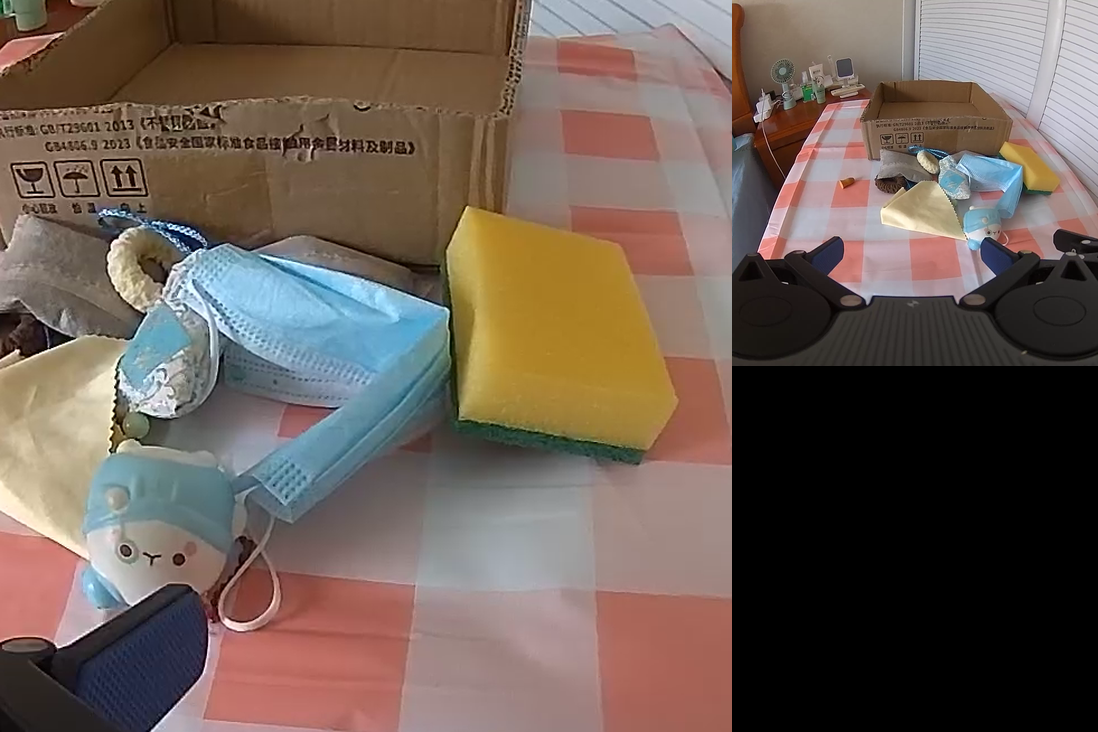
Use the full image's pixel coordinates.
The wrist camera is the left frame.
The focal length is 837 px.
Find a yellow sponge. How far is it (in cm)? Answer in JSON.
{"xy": [552, 344], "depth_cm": 26.9}
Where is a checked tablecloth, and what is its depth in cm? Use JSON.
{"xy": [619, 534], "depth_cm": 26.6}
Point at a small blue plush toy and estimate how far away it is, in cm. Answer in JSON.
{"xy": [161, 534], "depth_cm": 21.1}
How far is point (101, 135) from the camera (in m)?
0.31
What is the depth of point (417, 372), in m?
0.26
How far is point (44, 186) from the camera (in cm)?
32.4
